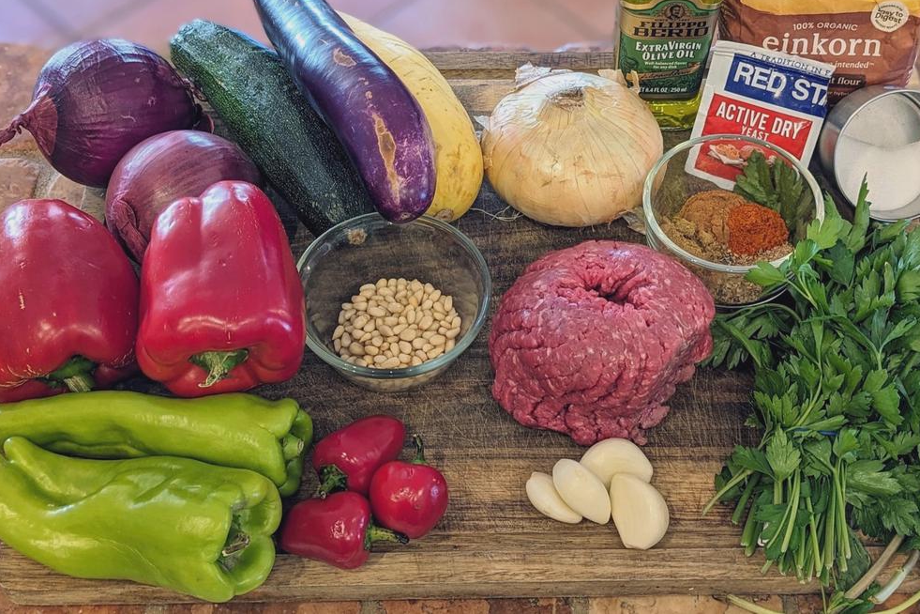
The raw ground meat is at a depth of 88 cm.
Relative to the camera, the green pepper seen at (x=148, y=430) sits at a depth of 86 cm.
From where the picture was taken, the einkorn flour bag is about 97 cm away.
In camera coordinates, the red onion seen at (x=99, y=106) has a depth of 96 cm.
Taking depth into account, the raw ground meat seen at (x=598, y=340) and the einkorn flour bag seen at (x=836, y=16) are 26 cm apart.
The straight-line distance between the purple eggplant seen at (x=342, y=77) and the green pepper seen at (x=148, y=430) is 23 cm.
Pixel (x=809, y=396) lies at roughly 87 cm from the camera.
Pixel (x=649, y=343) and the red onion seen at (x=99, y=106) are 36 cm apart.
